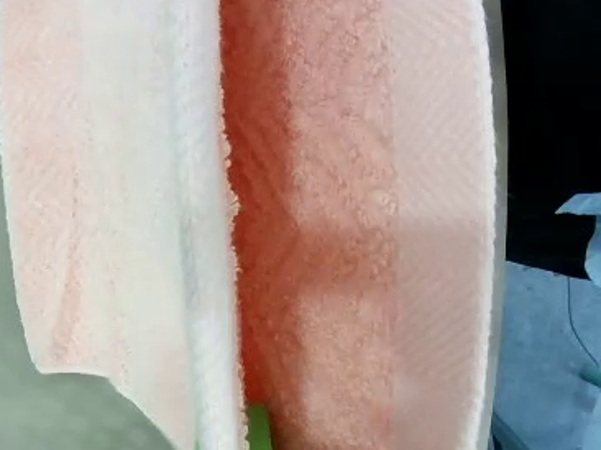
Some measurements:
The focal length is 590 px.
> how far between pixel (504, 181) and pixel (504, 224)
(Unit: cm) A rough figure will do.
I get 4cm.
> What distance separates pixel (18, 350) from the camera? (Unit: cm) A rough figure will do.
The depth is 42cm.
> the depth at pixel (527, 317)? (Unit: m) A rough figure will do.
That's 1.61m.
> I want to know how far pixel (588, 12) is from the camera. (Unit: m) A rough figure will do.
About 0.44m.
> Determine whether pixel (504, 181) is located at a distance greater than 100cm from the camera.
no
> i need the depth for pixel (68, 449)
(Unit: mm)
Approximately 435mm.
